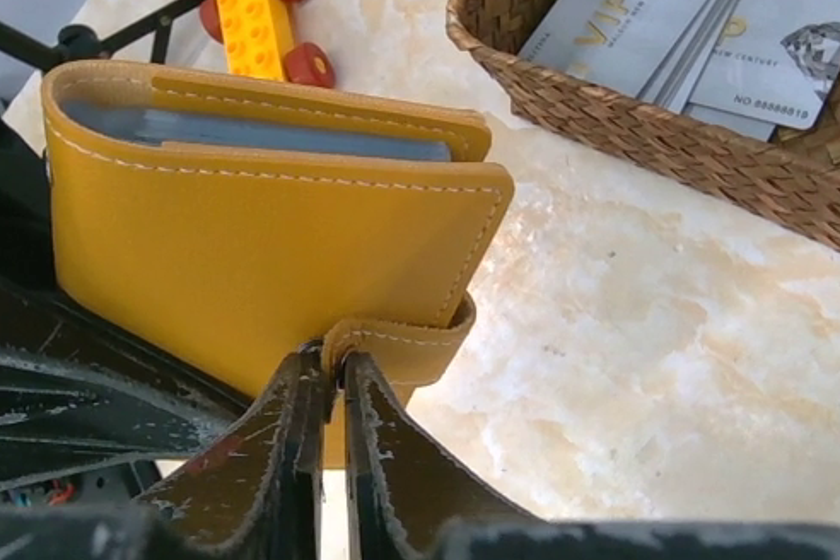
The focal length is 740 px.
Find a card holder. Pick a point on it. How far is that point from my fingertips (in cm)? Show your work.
Where the fingertips would meet: pixel (330, 368), depth ≈ 14.9 cm
Card holder: pixel (246, 251), depth ≈ 12.1 cm
Forward = object depth - fingertip depth = 12.1 - 14.9 = -2.8 cm
Right of the fingertips ≈ -1.3 cm
Down from the fingertips ≈ -2.3 cm
Distance = √(forward² + right² + down²) = √((-2.8)² + (-1.3)² + (-2.3)²) = 3.8 cm
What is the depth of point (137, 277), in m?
0.127
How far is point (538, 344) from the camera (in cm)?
30.1
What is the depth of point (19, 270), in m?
0.143
